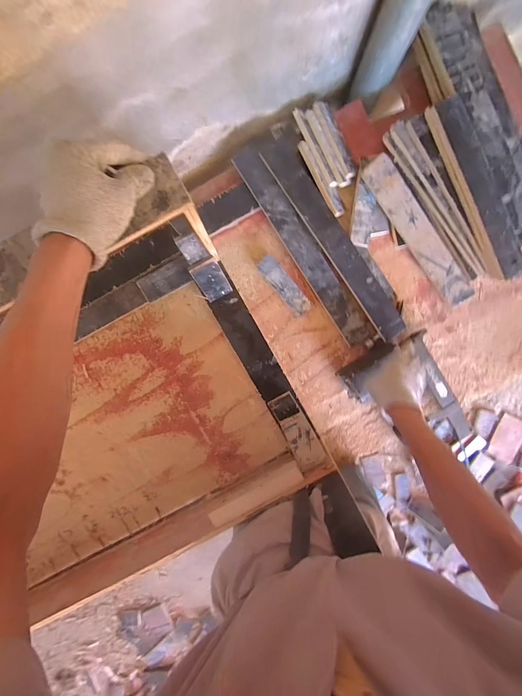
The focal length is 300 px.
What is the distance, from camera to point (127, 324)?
0.744 meters

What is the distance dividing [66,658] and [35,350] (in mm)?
2163

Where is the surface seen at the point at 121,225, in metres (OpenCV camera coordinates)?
(-0.139, -0.122, 0.298)

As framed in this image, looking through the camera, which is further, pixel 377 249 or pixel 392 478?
pixel 392 478

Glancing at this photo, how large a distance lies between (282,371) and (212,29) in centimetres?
62.0

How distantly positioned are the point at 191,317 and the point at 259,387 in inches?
9.64

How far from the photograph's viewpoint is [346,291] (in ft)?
2.354

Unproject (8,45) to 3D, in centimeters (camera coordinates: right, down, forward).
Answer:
(-27.5, -32.9, 32.4)

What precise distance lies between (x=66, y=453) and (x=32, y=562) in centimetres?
32.5

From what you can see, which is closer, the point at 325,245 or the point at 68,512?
the point at 325,245

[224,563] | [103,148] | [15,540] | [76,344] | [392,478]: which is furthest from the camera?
[392,478]

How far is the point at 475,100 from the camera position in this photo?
61.1 centimetres

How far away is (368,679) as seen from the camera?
18.7 centimetres

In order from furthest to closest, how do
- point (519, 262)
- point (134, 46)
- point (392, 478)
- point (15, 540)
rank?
point (392, 478) > point (519, 262) > point (134, 46) > point (15, 540)

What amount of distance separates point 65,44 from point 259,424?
73.3 centimetres

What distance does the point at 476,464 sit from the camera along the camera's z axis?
148.3cm

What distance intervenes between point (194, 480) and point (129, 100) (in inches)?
31.67

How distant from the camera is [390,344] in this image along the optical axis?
702 millimetres

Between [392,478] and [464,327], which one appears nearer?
[464,327]

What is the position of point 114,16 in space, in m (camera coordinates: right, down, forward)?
(-0.171, -0.389, 0.349)

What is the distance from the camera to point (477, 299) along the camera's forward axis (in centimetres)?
73.2

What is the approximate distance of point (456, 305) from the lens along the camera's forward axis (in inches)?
28.68

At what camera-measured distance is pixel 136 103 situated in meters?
0.471
